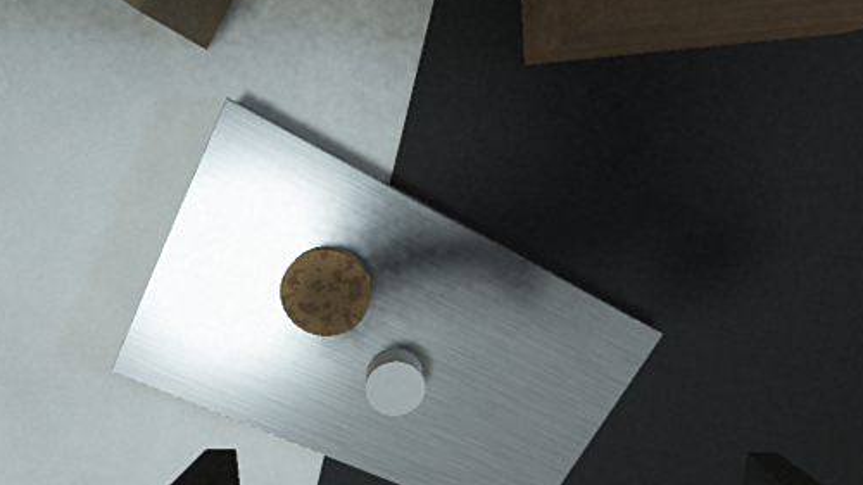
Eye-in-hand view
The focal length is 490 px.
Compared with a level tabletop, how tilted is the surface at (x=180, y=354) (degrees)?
0 deg

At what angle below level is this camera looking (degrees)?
78 deg

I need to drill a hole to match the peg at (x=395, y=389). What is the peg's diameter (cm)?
2.0 centimeters

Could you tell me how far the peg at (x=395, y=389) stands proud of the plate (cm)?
1.2 centimeters

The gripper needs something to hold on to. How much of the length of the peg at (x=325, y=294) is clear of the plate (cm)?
0.6 centimeters

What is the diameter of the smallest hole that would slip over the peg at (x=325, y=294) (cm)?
2.9 centimeters

